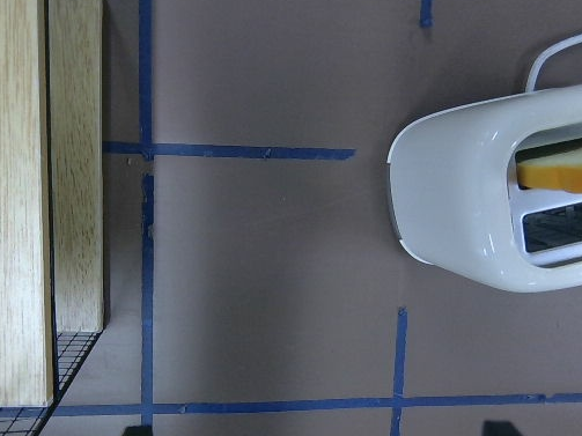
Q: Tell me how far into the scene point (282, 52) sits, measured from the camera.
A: 18.4 in
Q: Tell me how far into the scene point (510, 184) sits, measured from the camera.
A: 13.5 in
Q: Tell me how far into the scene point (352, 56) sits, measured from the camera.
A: 18.8 in
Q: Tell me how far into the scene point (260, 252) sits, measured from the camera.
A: 19.0 in
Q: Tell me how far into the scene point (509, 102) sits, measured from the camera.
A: 14.1 in
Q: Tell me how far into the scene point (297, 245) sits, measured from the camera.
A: 19.2 in
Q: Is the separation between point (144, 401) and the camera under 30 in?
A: Yes
